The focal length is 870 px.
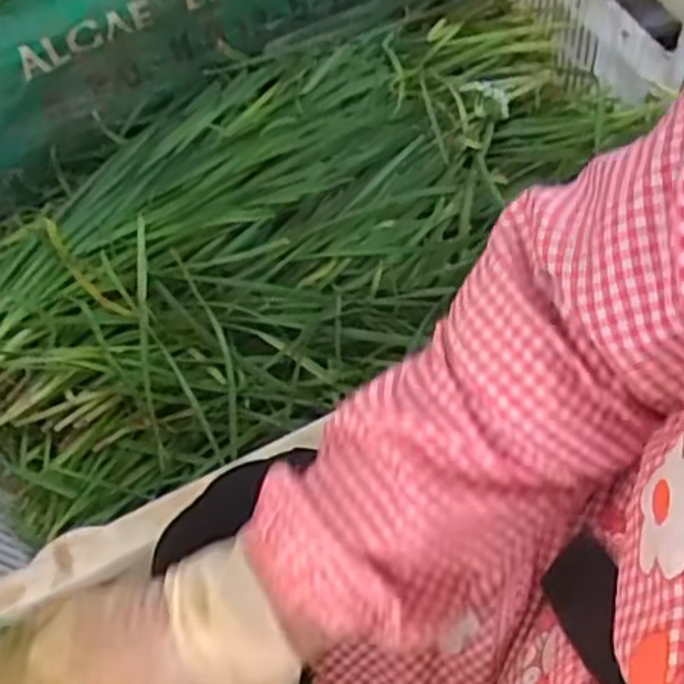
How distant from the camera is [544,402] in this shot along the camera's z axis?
322 millimetres

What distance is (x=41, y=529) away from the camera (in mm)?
679

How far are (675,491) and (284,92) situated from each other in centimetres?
64.1

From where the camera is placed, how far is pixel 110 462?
684 millimetres

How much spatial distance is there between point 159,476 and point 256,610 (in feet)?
1.193

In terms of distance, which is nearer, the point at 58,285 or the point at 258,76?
the point at 58,285

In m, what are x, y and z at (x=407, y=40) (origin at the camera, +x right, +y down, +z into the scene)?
(0.063, -0.279, 0.824)

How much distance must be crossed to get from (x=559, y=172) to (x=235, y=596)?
19.59 inches

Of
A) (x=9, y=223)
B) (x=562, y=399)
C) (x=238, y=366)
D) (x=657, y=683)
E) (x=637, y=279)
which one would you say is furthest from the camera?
(x=9, y=223)

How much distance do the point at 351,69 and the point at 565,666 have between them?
2.015ft

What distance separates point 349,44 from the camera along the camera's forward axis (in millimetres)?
823

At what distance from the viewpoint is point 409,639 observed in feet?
1.141

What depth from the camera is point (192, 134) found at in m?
0.797

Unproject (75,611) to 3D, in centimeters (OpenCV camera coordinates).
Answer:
(-10.4, 10.6, 34.5)

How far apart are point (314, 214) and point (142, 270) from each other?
0.143 m

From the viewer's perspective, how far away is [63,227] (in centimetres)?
75.5

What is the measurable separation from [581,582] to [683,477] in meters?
0.097

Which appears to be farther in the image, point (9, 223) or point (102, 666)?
point (9, 223)

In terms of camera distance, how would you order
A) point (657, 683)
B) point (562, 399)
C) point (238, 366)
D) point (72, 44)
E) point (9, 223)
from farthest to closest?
point (9, 223) → point (72, 44) → point (238, 366) → point (562, 399) → point (657, 683)

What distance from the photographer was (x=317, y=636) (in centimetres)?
34.3

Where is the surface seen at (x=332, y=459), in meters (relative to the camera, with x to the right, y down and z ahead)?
(-0.003, 0.048, 0.352)

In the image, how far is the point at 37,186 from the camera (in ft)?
2.738

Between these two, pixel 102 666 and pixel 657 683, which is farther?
pixel 102 666
